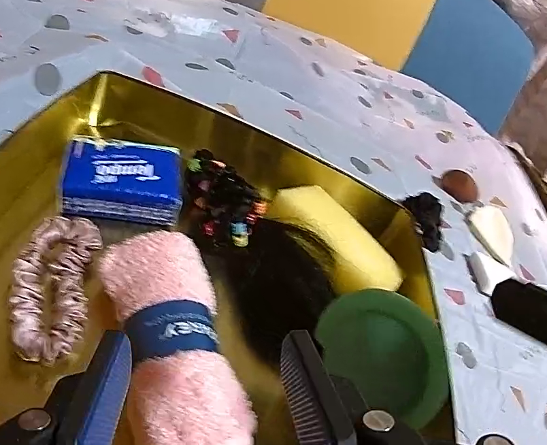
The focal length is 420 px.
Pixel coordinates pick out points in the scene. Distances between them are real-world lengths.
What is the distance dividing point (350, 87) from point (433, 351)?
0.680m

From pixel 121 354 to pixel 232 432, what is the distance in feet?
0.246

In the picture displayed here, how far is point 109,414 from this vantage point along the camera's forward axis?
8.5cm

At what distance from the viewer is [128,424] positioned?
0.167 m

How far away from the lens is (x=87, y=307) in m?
0.197

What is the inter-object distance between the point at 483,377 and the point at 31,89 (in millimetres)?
468

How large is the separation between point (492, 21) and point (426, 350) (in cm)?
114.2

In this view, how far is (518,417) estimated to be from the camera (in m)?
0.326

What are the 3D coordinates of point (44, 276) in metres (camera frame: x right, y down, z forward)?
(-0.114, 0.027, 0.187)

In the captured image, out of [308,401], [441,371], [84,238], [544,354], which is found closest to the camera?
[308,401]

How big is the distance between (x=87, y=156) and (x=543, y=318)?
25.2 cm

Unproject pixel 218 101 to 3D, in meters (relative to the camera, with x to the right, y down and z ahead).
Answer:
(-0.056, -0.127, 0.426)

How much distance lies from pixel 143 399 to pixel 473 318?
360mm

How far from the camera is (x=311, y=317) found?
23.7 centimetres

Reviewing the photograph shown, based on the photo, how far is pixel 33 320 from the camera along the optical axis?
166 mm

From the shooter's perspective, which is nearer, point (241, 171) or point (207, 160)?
point (207, 160)

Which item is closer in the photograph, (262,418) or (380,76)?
(262,418)

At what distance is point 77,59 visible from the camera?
0.338 m

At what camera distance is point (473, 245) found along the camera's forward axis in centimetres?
52.4

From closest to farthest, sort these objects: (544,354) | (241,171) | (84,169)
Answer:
1. (84,169)
2. (241,171)
3. (544,354)

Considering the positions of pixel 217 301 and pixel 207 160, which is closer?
pixel 217 301

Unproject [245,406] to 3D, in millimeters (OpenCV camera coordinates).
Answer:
(-10, 78, 167)

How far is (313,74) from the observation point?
65.4cm
